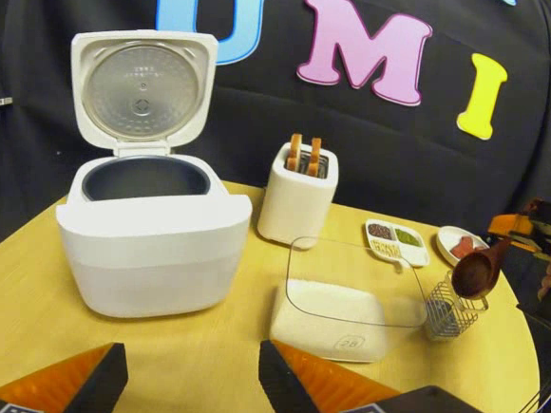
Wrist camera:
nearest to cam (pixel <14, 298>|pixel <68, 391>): pixel <68, 391>
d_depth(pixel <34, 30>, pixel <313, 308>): 8.8 cm
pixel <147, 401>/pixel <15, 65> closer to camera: pixel <147, 401>
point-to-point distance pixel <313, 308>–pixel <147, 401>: 27.9 cm
